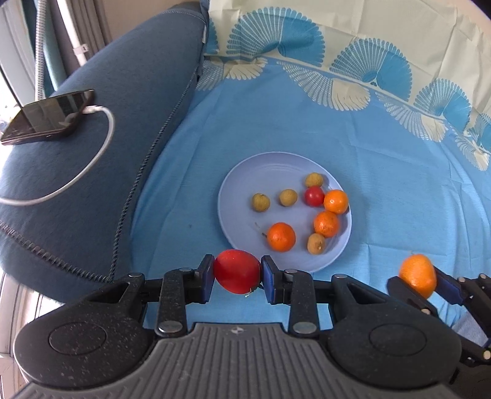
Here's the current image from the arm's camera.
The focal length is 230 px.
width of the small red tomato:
3.3 cm.
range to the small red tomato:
33.1 cm.
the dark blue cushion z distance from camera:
26.3 cm.
